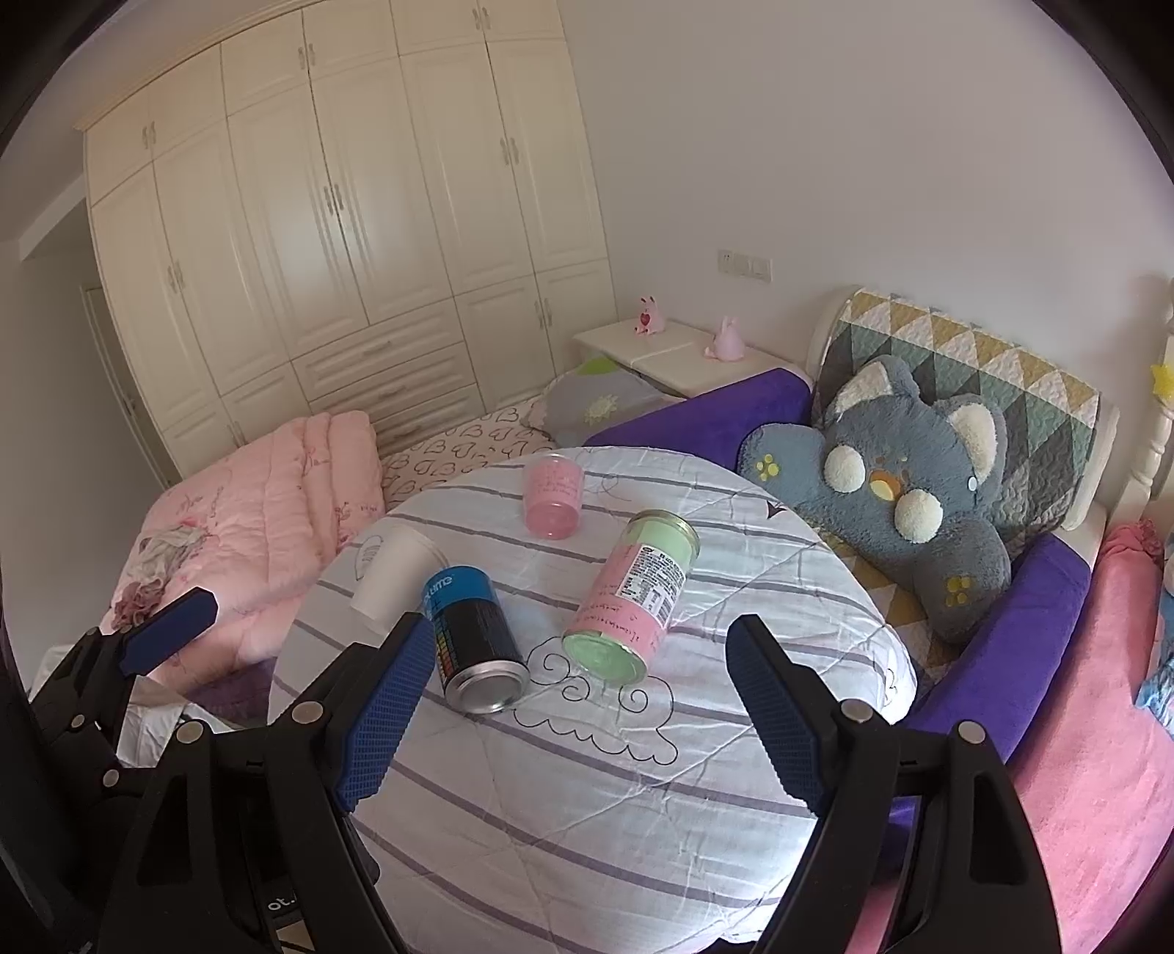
Which would a tape measure from the camera show a smaller reading for, the pink cup at pixel <552, 501> or the grey plush toy at pixel <899, 475>? -> the pink cup
A hand reaching in from which edge of the photo is more likely to knock the grey plush toy at pixel <899, 475>, left or right? -> right
From the viewpoint of someone looking back toward the camera, is the pink-green can at pixel <613, 637> left of the grey plush toy at pixel <899, 475>? -> no
Imagine wiping the image blank with a sideways stroke beginning at the right border. Does the white paper cup at pixel <389, 591> vanish ahead of the centre point? -> no
Compared with panning right, does panning the camera left carry more or less chance of the white paper cup at pixel <389, 591> blocking the middle of the view? -> more
